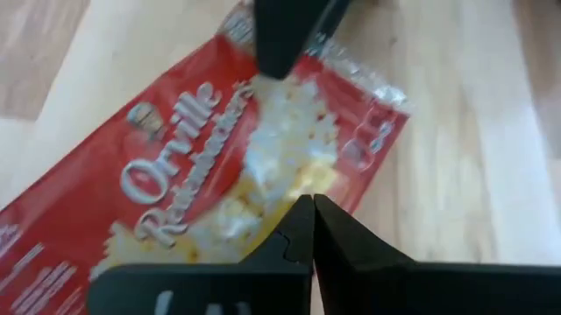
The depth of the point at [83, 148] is 11.0cm.
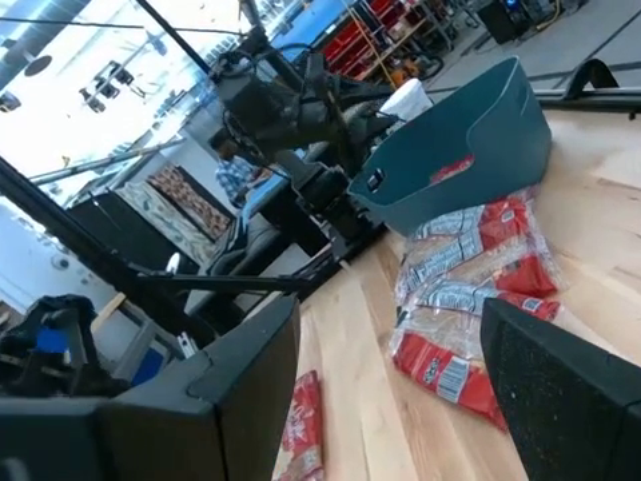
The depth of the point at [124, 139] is 483.0cm.
